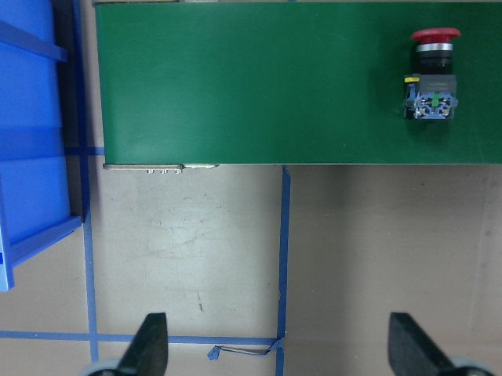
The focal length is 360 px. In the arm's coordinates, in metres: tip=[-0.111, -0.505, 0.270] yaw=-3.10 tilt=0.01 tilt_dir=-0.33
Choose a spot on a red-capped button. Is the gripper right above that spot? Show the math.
Red-capped button: at (440, 34)
Going straight down, the gripper lands at: (266, 211)
Offset right in the image ~ 0.152 m
Offset up in the image ~ 0.171 m
Image right, in the arm's axes = (cos(yaw), sin(yaw)) = (cos(-3.10), sin(-3.10)) = (-0.999, -0.042)
Image up, in the arm's axes = (-sin(yaw), cos(yaw)) = (0.042, -0.999)
Move = offset right * image right + offset up * image up = 0.152 * (-0.999, -0.042) + 0.171 * (0.042, -0.999) = (-0.145, -0.177) m
Target = tip + move = (-0.111, -0.505) + (-0.145, -0.177) = (-0.256, -0.682) m
Length of the move = sqrt((-0.145)**2 + (-0.177)**2) = 0.229 m
Lined up (within 0.02 m)? 0.229 >= 0.02, so no
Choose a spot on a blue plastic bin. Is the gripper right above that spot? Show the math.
Blue plastic bin: at (35, 218)
Going straight down, the gripper lands at: (266, 211)
Offset right in the image ~ -0.233 m
Offset up in the image ~ 0.011 m
Image right, in the arm's axes = (cos(yaw), sin(yaw)) = (cos(-3.10), sin(-3.10)) = (-0.999, -0.042)
Image up, in the arm's axes = (-sin(yaw), cos(yaw)) = (0.042, -0.999)
Move = offset right * image right + offset up * image up = -0.233 * (-0.999, -0.042) + 0.011 * (0.042, -0.999) = (0.233, -0.001) m
Target = tip + move = (-0.111, -0.505) + (0.233, -0.001) = (0.122, -0.506) m
Length of the move = sqrt(0.233**2 + (-0.001)**2) = 0.233 m
Lined up (within 0.02 m)? 0.233 >= 0.02, so no
